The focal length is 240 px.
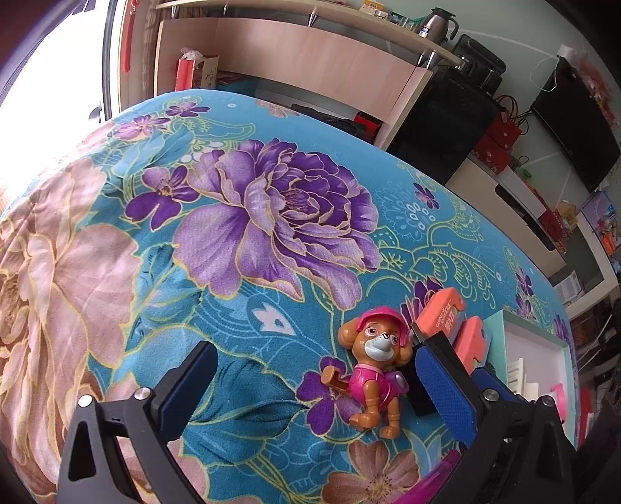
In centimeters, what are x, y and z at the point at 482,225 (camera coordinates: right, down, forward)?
(27.8, -8.0, 32.1)

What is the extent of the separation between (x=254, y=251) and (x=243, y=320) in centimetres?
5.4

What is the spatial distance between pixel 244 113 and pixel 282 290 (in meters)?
0.28

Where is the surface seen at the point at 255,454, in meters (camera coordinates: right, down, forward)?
(-0.033, 0.099, 0.100)

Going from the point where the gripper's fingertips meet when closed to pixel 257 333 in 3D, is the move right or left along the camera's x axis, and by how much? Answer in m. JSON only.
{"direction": "left", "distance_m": 0.035}

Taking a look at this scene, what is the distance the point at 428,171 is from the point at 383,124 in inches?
14.11

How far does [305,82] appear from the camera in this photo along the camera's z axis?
1025 millimetres

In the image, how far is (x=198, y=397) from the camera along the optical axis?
0.09 m

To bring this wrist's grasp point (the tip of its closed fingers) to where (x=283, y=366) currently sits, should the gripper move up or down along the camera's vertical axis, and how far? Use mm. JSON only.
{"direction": "down", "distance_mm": 21}

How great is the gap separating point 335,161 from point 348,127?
2.493ft

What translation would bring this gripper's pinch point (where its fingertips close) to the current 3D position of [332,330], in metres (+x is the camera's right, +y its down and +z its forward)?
(0.012, 0.003, 0.027)

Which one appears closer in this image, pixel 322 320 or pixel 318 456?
pixel 318 456

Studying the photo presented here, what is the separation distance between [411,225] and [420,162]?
106.6cm

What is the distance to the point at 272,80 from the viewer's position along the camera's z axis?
1.04 meters

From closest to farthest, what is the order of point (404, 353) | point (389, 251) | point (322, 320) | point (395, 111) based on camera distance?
point (404, 353) < point (322, 320) < point (389, 251) < point (395, 111)

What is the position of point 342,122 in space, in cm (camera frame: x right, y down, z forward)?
(11.4, -62.0, 83.3)

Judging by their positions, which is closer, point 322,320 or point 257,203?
point 322,320

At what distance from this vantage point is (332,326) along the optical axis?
159 millimetres

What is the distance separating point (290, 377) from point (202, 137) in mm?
264

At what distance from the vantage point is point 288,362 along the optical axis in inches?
5.36

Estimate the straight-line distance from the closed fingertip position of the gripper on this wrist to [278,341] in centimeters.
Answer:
2.6

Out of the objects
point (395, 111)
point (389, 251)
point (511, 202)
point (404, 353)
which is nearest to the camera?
point (404, 353)

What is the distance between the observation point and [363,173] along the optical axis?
27.2cm

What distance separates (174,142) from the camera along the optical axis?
0.20 meters

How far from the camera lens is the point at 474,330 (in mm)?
182

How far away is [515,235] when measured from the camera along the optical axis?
1.14 metres

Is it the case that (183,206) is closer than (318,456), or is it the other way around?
(318,456)
